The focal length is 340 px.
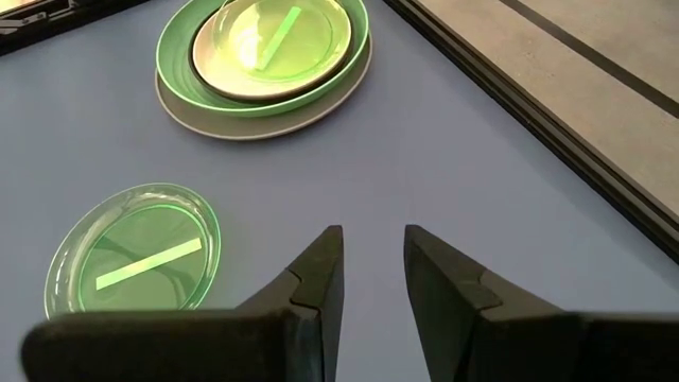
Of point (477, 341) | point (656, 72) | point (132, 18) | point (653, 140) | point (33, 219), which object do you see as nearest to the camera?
point (477, 341)

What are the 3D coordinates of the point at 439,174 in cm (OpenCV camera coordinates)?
(9.8, -1.6, 33.3)

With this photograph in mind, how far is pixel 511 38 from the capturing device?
66.90 inches

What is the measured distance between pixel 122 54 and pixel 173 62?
5.07 inches

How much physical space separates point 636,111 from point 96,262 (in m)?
1.878

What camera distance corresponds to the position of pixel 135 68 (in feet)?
1.489

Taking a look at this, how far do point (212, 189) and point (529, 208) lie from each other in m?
0.302

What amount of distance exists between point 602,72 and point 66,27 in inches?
75.75

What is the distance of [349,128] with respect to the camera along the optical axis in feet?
1.214

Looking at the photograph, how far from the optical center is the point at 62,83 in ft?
1.490

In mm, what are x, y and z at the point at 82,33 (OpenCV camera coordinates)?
(-379, -233, 506)

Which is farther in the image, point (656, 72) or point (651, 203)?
point (656, 72)

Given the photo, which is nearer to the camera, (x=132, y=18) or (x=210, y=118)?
(x=210, y=118)

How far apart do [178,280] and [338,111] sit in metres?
0.232

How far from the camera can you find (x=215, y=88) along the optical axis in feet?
1.238

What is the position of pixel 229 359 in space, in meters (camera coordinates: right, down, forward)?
(-0.012, 0.018, 0.036)

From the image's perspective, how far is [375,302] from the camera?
0.281 meters

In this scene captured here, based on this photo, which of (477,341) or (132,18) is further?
(132,18)

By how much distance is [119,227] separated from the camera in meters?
0.335

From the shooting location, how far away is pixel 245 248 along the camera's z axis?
1.029 ft

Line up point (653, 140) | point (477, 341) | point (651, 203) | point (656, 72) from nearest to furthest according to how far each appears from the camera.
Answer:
point (477, 341) → point (651, 203) → point (653, 140) → point (656, 72)

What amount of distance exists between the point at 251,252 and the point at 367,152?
0.149 meters

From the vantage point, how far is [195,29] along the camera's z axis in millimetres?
435
